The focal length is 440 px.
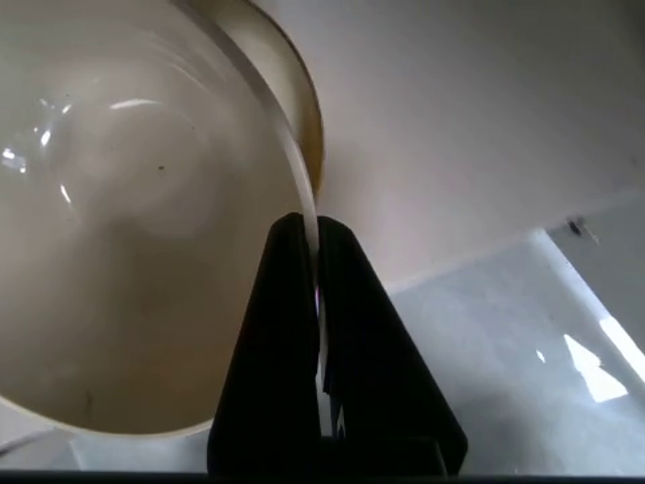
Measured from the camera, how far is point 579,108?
0.554ft

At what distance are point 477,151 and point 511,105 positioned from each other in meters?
0.02

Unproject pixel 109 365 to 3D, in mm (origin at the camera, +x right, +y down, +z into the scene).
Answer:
(-80, 46, 158)

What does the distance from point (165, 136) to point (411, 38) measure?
4.16 inches

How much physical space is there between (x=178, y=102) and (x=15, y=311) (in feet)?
0.33

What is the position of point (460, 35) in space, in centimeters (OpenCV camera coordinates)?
(5.3, -8.0, 17.6)

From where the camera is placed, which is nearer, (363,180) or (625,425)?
(363,180)

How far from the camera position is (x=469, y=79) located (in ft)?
0.58

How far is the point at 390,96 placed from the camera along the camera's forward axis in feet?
0.60

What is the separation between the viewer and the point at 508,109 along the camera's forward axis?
0.574ft

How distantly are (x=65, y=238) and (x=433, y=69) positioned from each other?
16.4 centimetres

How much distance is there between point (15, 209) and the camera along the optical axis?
6.42 inches

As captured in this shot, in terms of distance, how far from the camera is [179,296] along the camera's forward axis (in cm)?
17.0

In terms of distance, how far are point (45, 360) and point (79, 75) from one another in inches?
4.21

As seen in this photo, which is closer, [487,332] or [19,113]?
[19,113]

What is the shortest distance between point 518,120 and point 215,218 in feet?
0.40

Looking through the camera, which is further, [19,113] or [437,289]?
[437,289]

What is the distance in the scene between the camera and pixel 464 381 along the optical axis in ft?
2.01

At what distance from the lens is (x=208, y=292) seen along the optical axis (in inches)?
6.53

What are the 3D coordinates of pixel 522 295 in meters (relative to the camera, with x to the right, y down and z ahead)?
(0.252, 0.068, 0.588)

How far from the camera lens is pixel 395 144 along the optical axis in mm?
186
